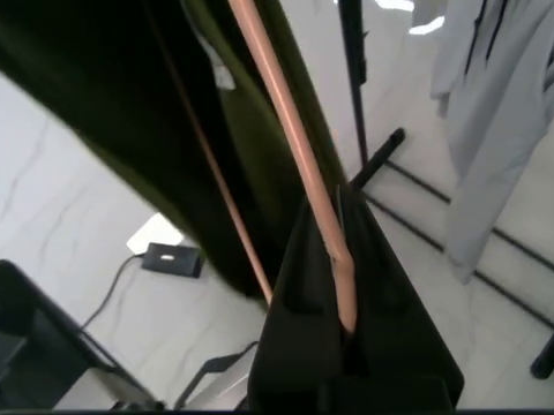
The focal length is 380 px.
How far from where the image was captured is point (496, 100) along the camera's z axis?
43.2cm

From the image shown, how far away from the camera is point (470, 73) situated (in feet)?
1.719

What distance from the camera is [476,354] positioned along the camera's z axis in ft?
3.194

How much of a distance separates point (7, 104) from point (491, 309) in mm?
2200

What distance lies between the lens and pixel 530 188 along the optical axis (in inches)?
43.34

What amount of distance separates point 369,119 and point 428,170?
28.9 centimetres

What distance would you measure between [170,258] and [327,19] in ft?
3.850

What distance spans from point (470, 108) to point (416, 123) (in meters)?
0.787

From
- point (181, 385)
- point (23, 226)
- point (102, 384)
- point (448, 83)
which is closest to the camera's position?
point (102, 384)

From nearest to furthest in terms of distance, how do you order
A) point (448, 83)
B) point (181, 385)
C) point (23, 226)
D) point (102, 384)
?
point (102, 384), point (448, 83), point (181, 385), point (23, 226)

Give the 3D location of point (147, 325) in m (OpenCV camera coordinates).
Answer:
(-0.418, 0.381, 1.221)

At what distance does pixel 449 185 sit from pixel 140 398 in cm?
108.0

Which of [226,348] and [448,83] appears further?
[226,348]

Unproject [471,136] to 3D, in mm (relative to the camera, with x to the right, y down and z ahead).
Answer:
(296, -108, 548)

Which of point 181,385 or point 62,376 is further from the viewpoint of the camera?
point 181,385

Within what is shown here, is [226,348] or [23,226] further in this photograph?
[23,226]

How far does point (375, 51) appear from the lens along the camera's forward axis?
1.444 metres

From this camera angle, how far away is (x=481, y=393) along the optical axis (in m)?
0.936

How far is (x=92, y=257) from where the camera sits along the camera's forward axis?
1378 millimetres

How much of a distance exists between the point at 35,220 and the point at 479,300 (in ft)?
5.312

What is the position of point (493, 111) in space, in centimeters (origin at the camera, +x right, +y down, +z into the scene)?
(27.3, -12.2, 45.2)

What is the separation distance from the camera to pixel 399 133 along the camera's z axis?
4.152ft

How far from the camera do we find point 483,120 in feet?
1.623
